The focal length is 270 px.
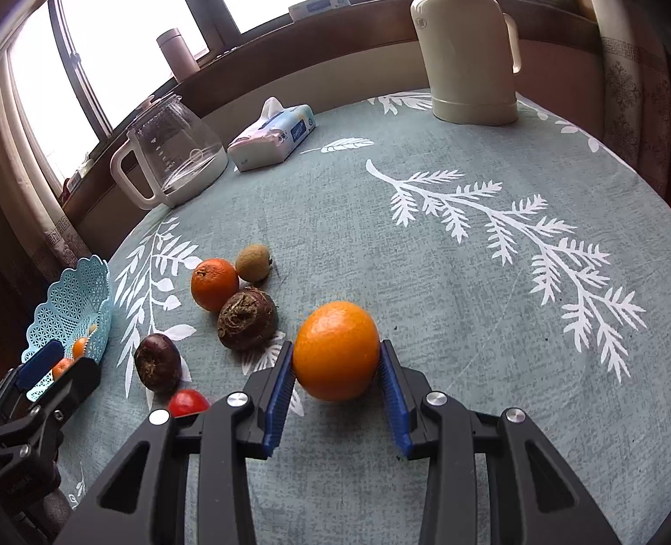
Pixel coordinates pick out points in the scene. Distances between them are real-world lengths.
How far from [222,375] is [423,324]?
0.125 meters

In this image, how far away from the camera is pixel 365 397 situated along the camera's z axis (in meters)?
0.117

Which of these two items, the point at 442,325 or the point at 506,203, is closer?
the point at 442,325

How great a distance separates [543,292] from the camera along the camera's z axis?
4.53 inches

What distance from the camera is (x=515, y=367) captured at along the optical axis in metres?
0.099

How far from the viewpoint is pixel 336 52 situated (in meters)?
0.428

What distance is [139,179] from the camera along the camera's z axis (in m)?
0.613

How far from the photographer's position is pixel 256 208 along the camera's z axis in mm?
271

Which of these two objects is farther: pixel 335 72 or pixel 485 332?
pixel 335 72

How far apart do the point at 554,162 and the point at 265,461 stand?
1.048ft

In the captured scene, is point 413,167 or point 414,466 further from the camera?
point 413,167

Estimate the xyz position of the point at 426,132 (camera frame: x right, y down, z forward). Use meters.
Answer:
(0.104, -0.162, 0.269)

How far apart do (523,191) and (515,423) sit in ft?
0.597

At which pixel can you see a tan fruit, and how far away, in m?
(253, 263), 0.187 m

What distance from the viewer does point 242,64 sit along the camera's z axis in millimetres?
436

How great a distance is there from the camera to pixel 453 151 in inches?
8.96

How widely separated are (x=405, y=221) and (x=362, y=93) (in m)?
0.465

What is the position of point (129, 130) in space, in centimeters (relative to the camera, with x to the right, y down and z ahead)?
(-34.8, -24.4, 30.9)
